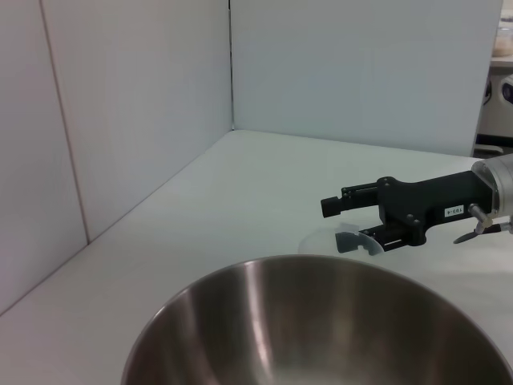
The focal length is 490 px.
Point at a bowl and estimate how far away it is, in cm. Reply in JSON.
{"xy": [292, 320], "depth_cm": 38.9}
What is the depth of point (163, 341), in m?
0.323
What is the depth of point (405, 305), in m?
0.360
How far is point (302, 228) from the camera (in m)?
0.579
